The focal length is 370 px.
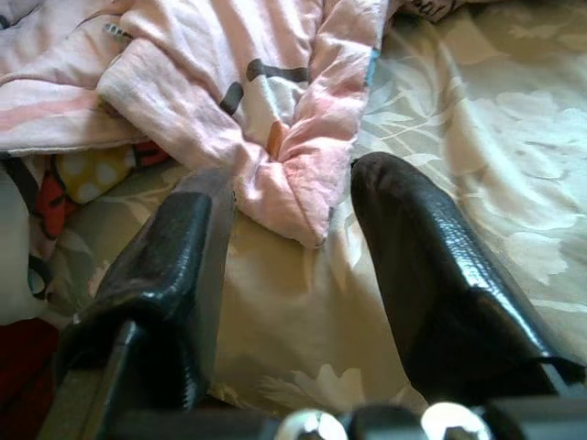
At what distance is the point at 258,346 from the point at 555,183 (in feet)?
0.67

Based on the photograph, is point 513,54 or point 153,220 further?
point 513,54

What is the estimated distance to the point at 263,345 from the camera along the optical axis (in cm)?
22.3

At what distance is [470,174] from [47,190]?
26.4cm

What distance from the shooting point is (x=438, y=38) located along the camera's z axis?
307 mm

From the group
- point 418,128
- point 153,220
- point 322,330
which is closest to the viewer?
point 153,220

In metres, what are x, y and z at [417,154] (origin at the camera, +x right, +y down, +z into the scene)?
(0.086, -0.041, 0.244)

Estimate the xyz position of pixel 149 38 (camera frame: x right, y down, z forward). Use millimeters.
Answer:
(-83, -105, 216)

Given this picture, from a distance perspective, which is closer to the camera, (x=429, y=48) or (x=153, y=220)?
(x=153, y=220)

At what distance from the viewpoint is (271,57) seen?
0.821 feet

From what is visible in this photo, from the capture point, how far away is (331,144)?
22.9 centimetres

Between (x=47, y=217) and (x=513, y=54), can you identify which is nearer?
(x=47, y=217)

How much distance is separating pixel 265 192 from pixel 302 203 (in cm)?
2.3

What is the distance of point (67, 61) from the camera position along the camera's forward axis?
240 mm

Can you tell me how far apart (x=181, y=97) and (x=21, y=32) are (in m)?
0.27

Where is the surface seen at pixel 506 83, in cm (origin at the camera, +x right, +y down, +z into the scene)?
(16.2, -9.9, 26.9)

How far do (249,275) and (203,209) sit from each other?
0.523 ft

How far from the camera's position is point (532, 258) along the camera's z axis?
0.631 ft

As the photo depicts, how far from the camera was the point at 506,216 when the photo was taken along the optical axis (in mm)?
207

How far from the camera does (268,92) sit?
0.24 meters

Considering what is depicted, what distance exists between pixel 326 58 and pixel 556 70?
0.17 m

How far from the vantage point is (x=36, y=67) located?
0.756ft

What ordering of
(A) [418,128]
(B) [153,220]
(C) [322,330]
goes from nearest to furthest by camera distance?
(B) [153,220] → (C) [322,330] → (A) [418,128]
